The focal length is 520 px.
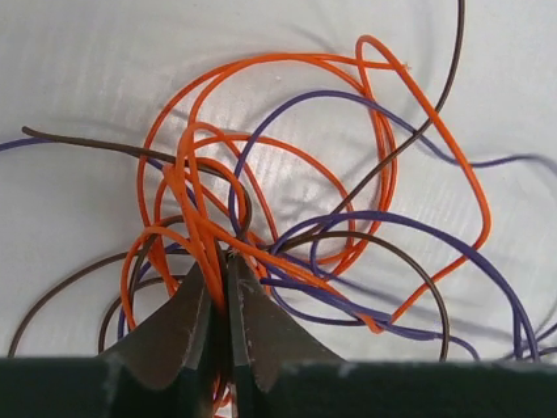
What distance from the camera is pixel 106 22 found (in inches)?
5.62

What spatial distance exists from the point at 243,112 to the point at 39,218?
0.070m

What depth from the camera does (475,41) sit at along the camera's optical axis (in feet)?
0.602

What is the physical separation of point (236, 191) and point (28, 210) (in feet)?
0.208

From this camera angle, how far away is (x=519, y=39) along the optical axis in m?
0.189

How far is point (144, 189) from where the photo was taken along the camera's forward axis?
155 millimetres

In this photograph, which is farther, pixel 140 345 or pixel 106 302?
pixel 106 302

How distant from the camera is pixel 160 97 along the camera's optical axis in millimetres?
152

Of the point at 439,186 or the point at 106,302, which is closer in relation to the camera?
the point at 106,302

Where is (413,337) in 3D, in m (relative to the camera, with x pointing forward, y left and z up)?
(0.198, -0.049, -0.049)

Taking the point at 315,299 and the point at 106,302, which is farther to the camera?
the point at 315,299

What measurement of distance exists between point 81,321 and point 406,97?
131 millimetres

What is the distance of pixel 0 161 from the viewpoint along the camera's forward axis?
14.0 cm

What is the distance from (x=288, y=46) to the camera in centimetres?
16.2

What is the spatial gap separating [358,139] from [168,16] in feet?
0.240

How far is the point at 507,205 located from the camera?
0.201 meters

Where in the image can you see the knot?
[211, 229]

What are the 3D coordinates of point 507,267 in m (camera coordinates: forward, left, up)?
(0.207, -0.087, -0.023)
